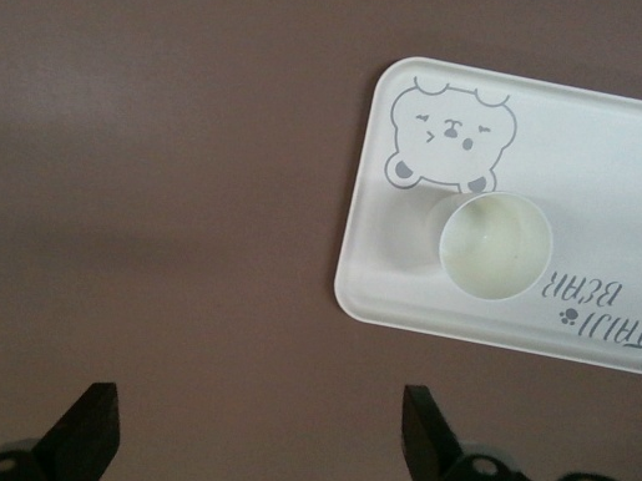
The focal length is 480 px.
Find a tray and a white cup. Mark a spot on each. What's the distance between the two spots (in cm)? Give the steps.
Tray: pixel (595, 157), depth: about 39.3 cm
White cup: pixel (493, 238), depth: about 40.7 cm
Offset in the image plane: about 10.3 cm
Depth offset = 40.7 - 39.3 = 1.4 cm
Distance = sqrt(offset in the image plane^2 + depth offset^2) = sqrt(10.3^2 + 1.4^2) = 10.4 cm
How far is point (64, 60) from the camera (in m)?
0.397
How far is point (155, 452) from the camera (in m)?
0.454
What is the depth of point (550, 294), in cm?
41.4
